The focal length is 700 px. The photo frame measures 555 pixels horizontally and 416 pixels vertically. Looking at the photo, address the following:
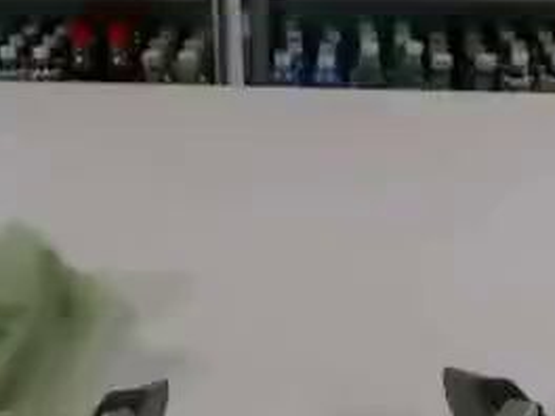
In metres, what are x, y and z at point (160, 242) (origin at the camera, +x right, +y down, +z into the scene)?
(-0.070, 0.021, 0.422)

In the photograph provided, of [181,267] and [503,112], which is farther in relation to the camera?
[503,112]

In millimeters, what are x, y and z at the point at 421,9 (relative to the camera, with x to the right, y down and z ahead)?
(305, -416, 1485)

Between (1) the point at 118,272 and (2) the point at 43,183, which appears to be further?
(2) the point at 43,183

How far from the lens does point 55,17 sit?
155.9cm

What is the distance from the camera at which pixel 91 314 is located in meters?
0.366

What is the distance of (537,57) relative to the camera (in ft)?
4.470

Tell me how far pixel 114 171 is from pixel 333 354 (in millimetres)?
238

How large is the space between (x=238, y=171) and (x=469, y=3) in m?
1.165

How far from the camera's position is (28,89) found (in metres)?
0.636

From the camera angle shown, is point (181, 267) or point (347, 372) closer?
point (347, 372)

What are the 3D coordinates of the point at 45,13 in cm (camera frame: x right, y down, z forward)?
(-51.1, -42.6, 156.9)

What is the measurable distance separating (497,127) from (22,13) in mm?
1313

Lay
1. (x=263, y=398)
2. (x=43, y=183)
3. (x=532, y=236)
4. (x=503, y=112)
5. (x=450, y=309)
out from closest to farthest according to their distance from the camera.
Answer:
(x=263, y=398) < (x=450, y=309) < (x=532, y=236) < (x=43, y=183) < (x=503, y=112)

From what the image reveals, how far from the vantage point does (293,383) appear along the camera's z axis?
1.049ft

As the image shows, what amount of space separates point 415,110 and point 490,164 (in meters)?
0.105

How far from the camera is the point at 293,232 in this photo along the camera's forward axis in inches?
16.99

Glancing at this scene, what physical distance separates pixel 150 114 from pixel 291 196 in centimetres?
18.0

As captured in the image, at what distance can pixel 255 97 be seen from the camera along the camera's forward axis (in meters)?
0.613

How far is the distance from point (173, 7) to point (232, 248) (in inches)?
46.77

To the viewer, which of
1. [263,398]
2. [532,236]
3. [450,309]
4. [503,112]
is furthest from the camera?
[503,112]

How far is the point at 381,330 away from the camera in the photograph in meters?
0.350

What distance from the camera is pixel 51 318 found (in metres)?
0.358
